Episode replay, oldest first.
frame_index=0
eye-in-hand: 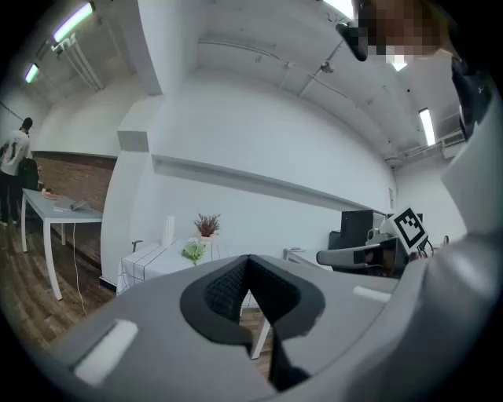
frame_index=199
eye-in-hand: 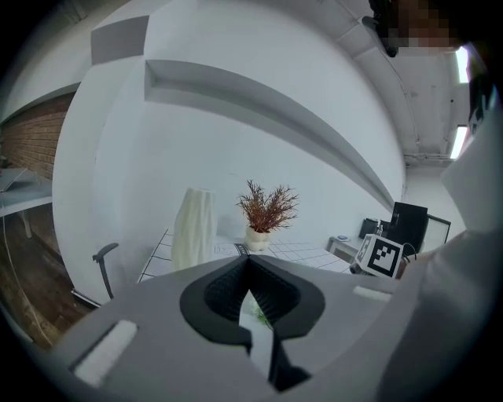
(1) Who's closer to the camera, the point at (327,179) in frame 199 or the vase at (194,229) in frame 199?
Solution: The vase at (194,229) in frame 199 is closest.
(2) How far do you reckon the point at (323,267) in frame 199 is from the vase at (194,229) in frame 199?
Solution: Roughly 506 mm.
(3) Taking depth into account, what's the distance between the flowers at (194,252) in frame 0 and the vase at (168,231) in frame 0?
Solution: The distance is about 230 mm.
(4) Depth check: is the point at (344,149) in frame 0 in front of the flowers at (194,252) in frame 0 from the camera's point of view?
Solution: no
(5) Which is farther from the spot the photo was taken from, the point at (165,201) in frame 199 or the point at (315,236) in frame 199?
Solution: The point at (315,236) in frame 199 sits farther back.
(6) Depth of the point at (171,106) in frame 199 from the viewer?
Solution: Approximately 446 mm.
